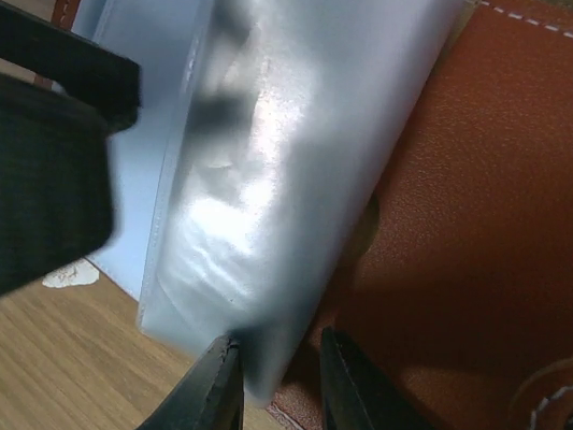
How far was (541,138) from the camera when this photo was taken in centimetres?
7.5

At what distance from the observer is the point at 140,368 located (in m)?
0.133

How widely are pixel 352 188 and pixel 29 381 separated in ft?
0.518

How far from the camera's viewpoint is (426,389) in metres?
0.086

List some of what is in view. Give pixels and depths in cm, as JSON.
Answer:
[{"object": "pale blue-grey inner pocket", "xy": [290, 147], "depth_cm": 8.2}]

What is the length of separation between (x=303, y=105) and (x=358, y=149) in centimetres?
1.3

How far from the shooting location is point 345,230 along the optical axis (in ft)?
0.281

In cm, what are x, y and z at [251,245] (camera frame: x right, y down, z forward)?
(-0.8, 0.6, 8.9)

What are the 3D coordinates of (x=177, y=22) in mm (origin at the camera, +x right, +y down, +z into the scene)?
(-28, -50, 108)

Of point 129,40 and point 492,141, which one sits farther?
point 129,40

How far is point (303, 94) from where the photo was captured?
7.8 cm

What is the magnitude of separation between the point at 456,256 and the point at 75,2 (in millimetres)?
139

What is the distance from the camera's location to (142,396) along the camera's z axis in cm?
13.3

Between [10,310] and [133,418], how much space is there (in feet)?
0.252

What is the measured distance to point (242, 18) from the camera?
82 millimetres

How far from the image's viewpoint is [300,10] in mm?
76

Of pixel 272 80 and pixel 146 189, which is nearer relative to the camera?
pixel 272 80

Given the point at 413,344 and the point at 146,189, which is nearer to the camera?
the point at 413,344
